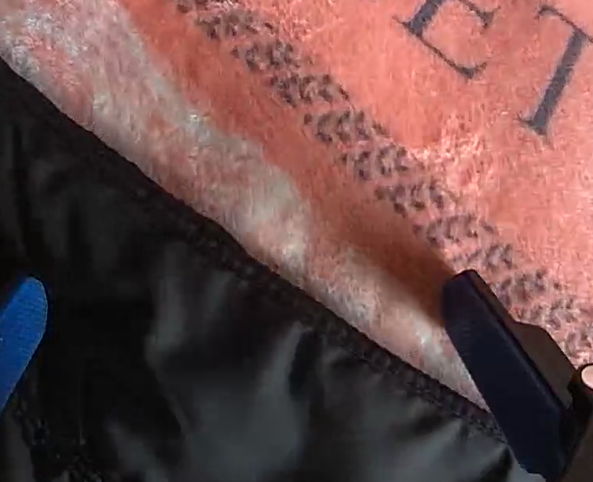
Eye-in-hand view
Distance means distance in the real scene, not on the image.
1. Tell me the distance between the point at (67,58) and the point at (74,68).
4 mm.
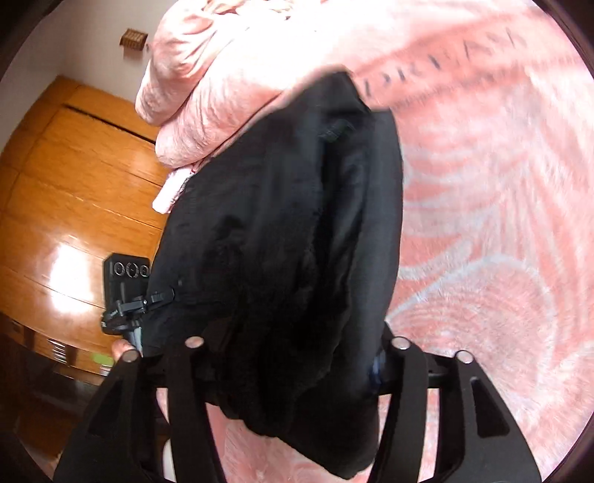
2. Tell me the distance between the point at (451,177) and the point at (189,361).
160 mm.
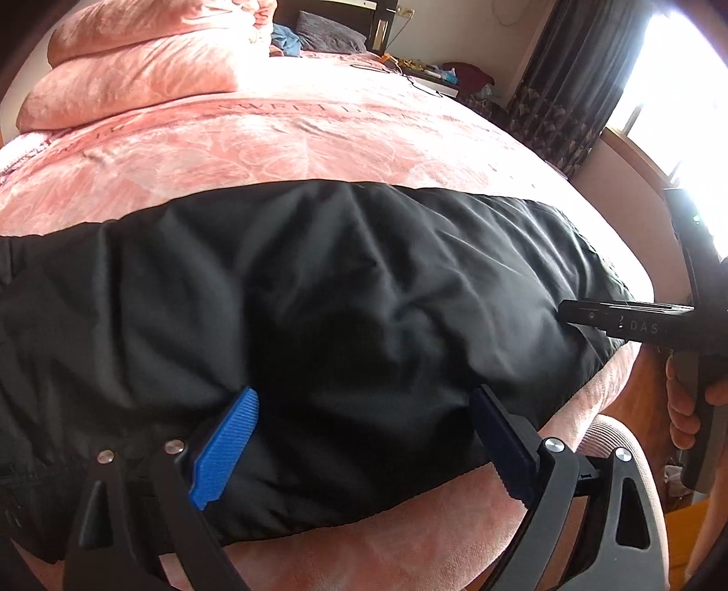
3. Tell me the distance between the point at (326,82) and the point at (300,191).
646 mm.
